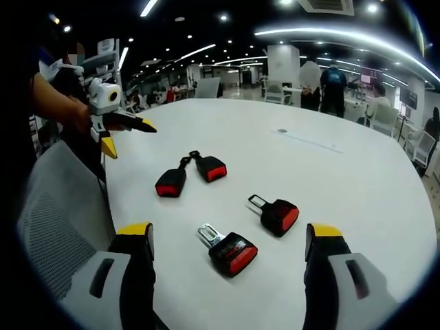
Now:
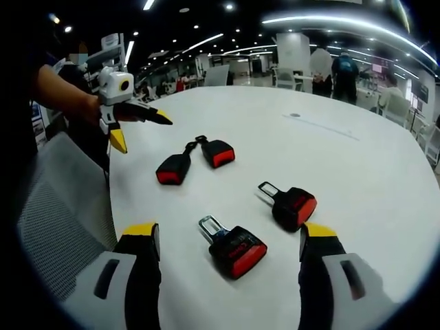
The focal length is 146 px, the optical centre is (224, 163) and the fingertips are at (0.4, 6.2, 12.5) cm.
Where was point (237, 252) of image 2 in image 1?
[233, 253]
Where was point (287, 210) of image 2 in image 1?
[274, 218]
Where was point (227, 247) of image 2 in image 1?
[223, 250]
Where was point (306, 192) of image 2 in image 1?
[290, 203]
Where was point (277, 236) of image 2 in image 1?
[265, 240]
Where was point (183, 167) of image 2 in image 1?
[180, 181]
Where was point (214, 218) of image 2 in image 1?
[211, 227]
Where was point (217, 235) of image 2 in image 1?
[214, 240]
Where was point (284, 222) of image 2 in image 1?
[271, 228]
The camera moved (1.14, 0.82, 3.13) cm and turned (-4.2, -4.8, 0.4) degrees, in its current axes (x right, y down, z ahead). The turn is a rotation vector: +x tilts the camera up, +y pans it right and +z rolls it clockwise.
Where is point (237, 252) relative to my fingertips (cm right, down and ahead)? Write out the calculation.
In image 1: (233, 253)
Lens distortion: too large to triangulate
Depth by eye ~ 12.4 cm
Right of the camera ~ 1.3 cm
Down from the camera ~ 8.8 cm
From the fingertips = (right, down, depth) - fingertips = (1.3, 8.8, 12.4) - (0.4, 6.2, 12.5) = (0.9, 2.6, -0.1) cm
If I closed now, would that point be between the fingertips? no
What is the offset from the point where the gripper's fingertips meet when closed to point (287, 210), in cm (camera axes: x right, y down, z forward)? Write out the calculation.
In image 1: (274, 218)
Lens distortion: small
With the camera's turn undone = (274, 218) rotated by (4.2, 4.8, -0.4) degrees = (287, 207)
Parallax in y = 207 - 210 = -3 px, too small to triangulate
Depth by eye ~ 15.7 cm
Right of the camera ~ 7.5 cm
Down from the camera ~ 5.6 cm
From the fingertips = (right, down, depth) - fingertips = (7.5, 5.6, 15.7) - (0.4, 6.2, 12.5) = (7.1, -0.6, 3.2) cm
If I closed now, would that point be between the fingertips? no
